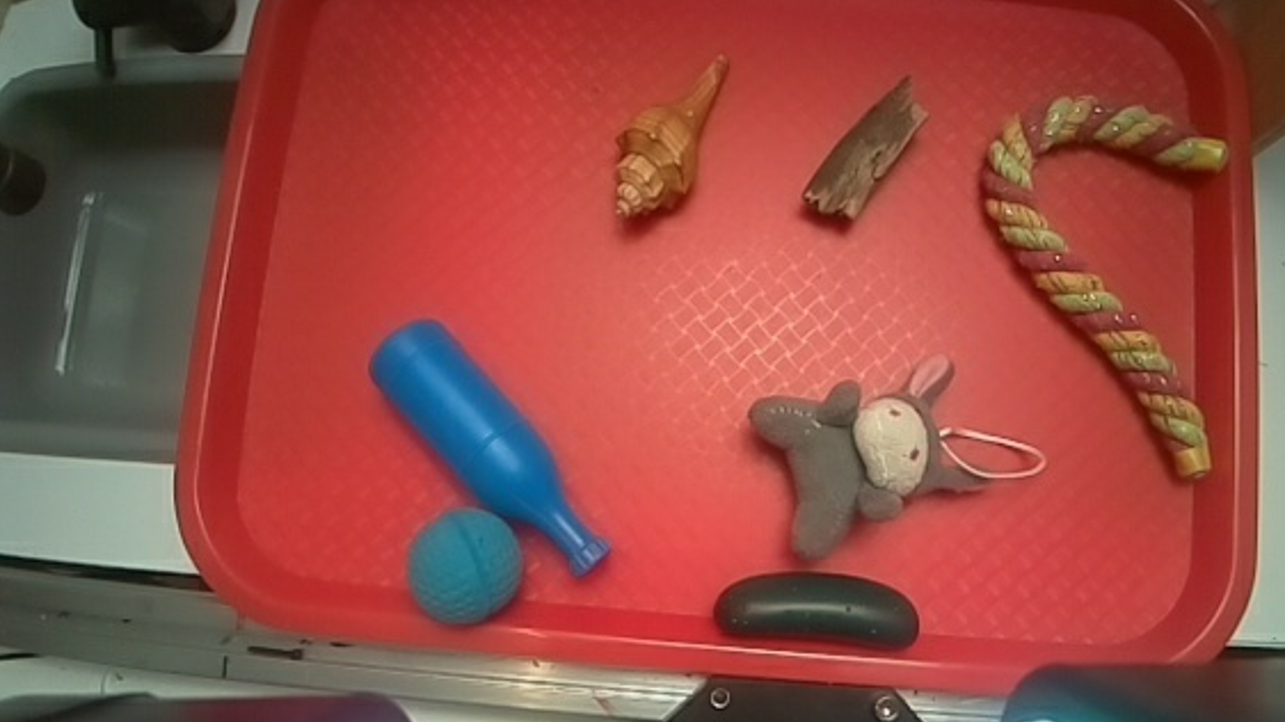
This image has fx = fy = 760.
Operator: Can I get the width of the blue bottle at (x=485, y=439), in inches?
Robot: approximately 1.3 in
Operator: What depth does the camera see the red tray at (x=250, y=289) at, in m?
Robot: approximately 0.300 m
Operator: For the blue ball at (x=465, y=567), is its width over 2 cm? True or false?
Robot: true
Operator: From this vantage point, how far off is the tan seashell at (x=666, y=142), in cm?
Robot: approximately 27.8 cm
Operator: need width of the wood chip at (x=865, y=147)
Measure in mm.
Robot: approximately 22 mm
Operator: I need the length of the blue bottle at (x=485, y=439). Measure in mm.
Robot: approximately 112 mm
